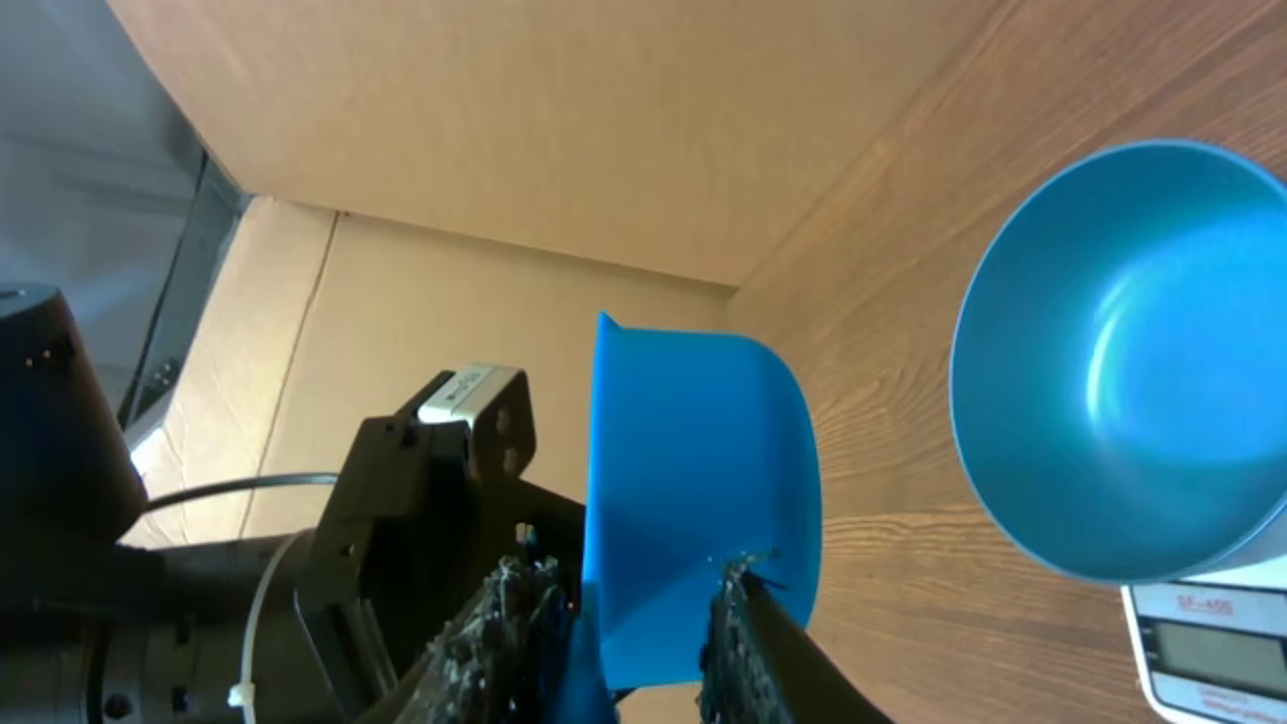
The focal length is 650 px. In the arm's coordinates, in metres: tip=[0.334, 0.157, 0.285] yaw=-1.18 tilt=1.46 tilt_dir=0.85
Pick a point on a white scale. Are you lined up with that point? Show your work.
White scale: at (1203, 620)
Going straight down, the gripper lands: right of the picture
Offset right in the picture ≈ -0.126 m
Offset up in the picture ≈ 0.054 m
Picture right, in the arm's axes = (cos(yaw), sin(yaw)) = (cos(-1.18), sin(-1.18)) = (0.381, -0.925)
Picture up, in the arm's axes = (-sin(yaw), cos(yaw)) = (0.925, 0.381)
Move = offset right × picture right + offset up × picture up = -0.126 × (0.381, -0.925) + 0.054 × (0.925, 0.381) = (0.002, 0.137) m
Goal = tip + move = (0.334, 0.157) + (0.002, 0.137) = (0.336, 0.294) m
Distance to move = √(0.002² + 0.137²) = 0.137 m
Lined up (within 0.02 m)? 0.137 ≥ 0.02, so no
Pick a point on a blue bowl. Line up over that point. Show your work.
Blue bowl: at (1119, 348)
Going straight down, the gripper lands: right of the picture
Offset right in the picture ≈ -0.081 m
Offset up in the picture ≈ 0.162 m
Picture right, in the arm's axes = (cos(yaw), sin(yaw)) = (cos(-1.18), sin(-1.18)) = (0.381, -0.925)
Picture up, in the arm's axes = (-sin(yaw), cos(yaw)) = (0.925, 0.381)
Move = offset right × picture right + offset up × picture up = -0.081 × (0.381, -0.925) + 0.162 × (0.925, 0.381) = (0.119, 0.137) m
Goal = tip + move = (0.334, 0.157) + (0.119, 0.137) = (0.453, 0.294) m
Distance to move = √(0.119² + 0.137²) = 0.181 m
Lined up to begin with (within 0.02 m)? 0.181 ≥ 0.02, so no
